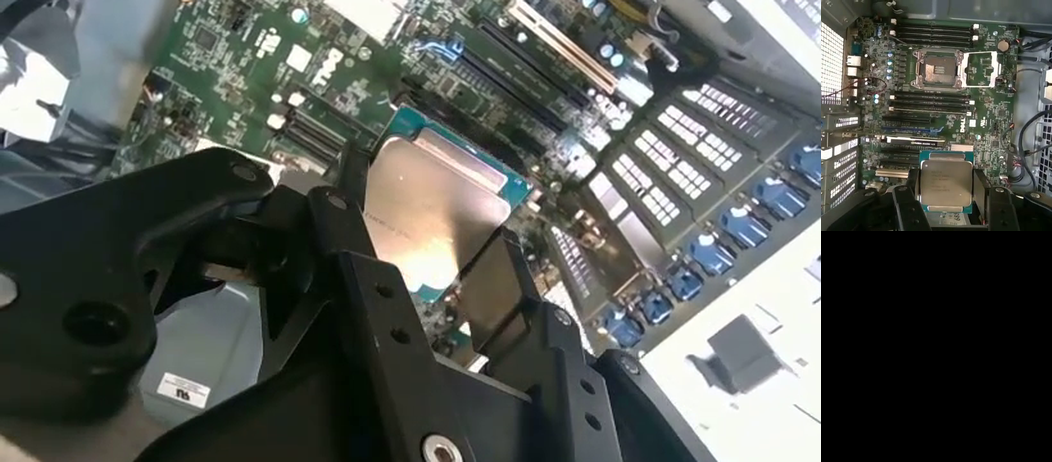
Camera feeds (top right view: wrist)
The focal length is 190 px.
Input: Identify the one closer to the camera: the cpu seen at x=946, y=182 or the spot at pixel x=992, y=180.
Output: The cpu seen at x=946, y=182 is closest.
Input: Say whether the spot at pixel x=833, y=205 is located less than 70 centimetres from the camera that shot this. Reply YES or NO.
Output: YES
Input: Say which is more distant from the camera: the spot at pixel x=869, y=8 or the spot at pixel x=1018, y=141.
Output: The spot at pixel x=1018, y=141 is the more distant one.
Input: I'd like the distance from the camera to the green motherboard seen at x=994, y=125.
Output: 35.7 centimetres.
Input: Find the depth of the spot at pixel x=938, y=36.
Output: Approximately 35.0 centimetres.
